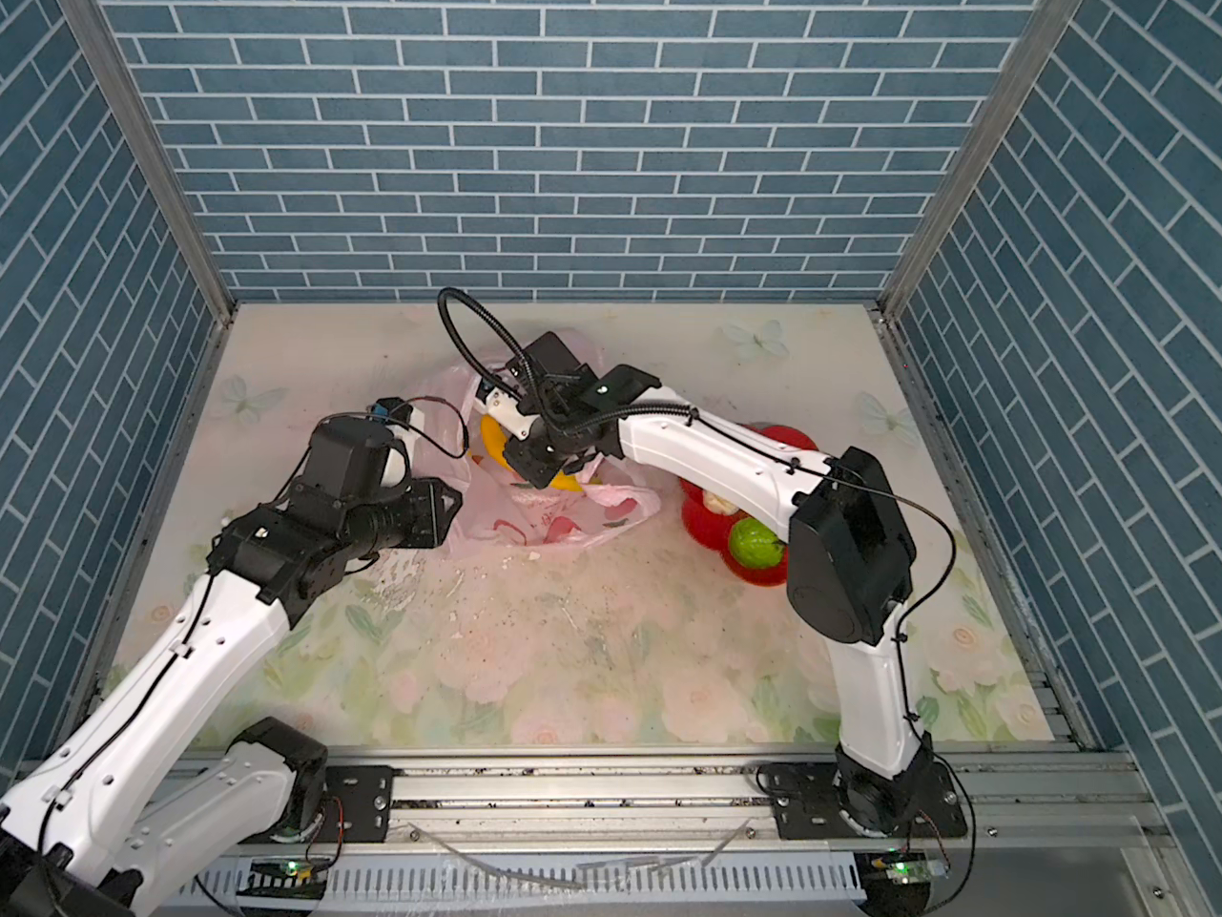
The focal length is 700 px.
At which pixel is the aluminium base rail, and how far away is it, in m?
(1016, 803), 0.772 m
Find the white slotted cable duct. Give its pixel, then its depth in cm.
(352, 880), 71.4 cm
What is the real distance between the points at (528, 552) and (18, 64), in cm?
82.7
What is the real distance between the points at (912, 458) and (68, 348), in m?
1.16
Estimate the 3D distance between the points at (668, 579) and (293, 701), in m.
0.48
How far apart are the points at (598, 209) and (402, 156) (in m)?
0.31
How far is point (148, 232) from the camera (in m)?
1.05
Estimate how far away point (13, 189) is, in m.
0.76
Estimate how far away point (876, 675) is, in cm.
57.4
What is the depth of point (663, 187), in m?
1.09
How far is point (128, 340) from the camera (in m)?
0.98
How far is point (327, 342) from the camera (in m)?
1.20
